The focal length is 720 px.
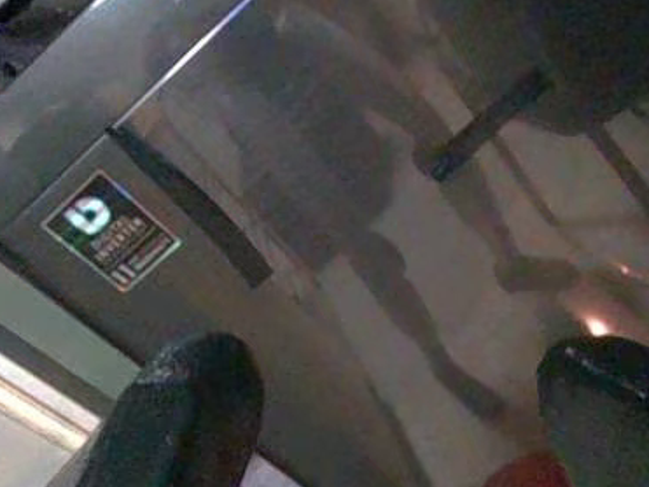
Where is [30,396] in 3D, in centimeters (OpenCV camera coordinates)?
(-14.5, 7.6, 35.1)

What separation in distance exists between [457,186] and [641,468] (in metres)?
0.339

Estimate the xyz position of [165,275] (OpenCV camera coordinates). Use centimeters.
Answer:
(-8.4, 1.8, 37.9)

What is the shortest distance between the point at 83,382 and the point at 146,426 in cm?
33.8

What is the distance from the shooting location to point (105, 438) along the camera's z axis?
2.73 inches

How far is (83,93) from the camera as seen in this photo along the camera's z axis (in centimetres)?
34.5

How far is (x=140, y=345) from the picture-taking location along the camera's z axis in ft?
1.288

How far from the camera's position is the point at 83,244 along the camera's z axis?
36.7 centimetres

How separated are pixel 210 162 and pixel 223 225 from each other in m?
0.034

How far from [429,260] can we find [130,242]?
6.61 inches

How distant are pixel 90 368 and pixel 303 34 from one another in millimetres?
210

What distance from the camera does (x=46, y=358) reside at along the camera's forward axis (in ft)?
1.230

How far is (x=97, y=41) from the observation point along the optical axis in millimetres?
339

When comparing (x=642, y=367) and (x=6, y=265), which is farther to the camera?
(x=6, y=265)

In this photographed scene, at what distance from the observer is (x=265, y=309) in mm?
400

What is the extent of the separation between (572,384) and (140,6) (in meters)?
0.303

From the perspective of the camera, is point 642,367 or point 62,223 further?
point 62,223

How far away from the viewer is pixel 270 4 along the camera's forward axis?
1.138ft

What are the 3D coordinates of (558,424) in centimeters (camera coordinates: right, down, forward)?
(3.3, 2.5, 9.6)

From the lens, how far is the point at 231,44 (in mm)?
348

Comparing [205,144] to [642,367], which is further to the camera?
[205,144]
